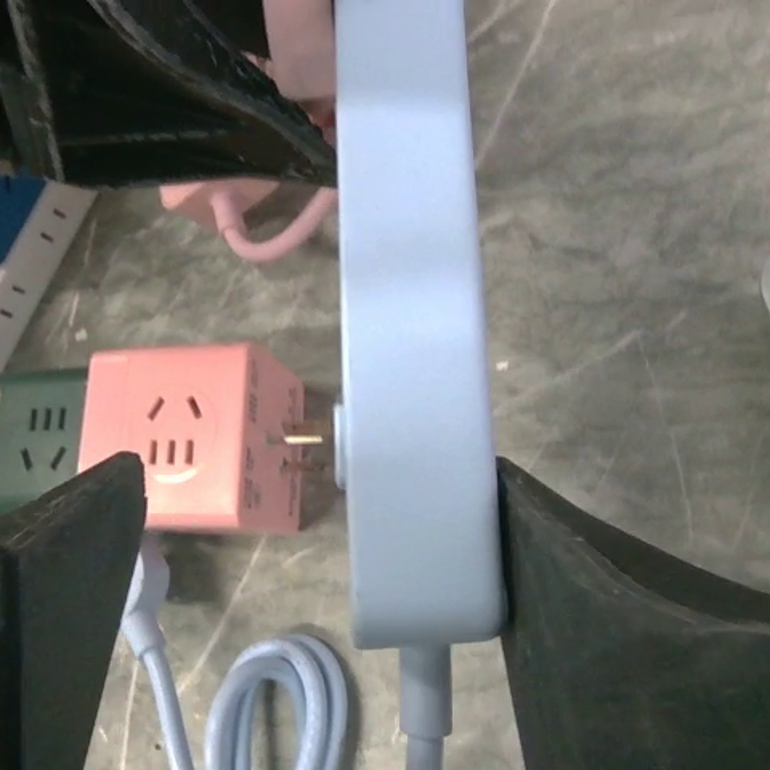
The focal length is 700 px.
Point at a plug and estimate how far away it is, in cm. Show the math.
Position in the image: (194, 408)
Edge pixels: (83, 435), (281, 438)
Size in pixels = √((281 − 83)² + (438 − 435)²) = 198 px
Physical size ≈ 6.6 cm
Depth = focal length × physical size / size in pixels = 700 × 6.6 / 198 = 23.3 cm
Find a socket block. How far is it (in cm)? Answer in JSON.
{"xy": [24, 449], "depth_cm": 24.9}
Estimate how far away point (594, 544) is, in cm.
9.3
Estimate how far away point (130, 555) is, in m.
0.138
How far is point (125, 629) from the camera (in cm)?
25.3
